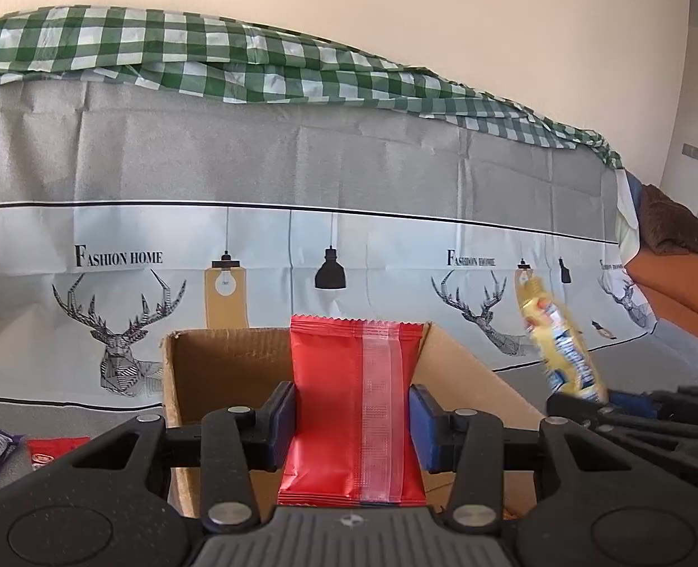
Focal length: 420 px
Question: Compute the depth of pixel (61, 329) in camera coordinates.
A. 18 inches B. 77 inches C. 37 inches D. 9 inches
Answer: A. 18 inches

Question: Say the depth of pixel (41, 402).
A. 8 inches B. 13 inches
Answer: B. 13 inches

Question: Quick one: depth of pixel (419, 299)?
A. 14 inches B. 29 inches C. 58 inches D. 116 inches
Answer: B. 29 inches

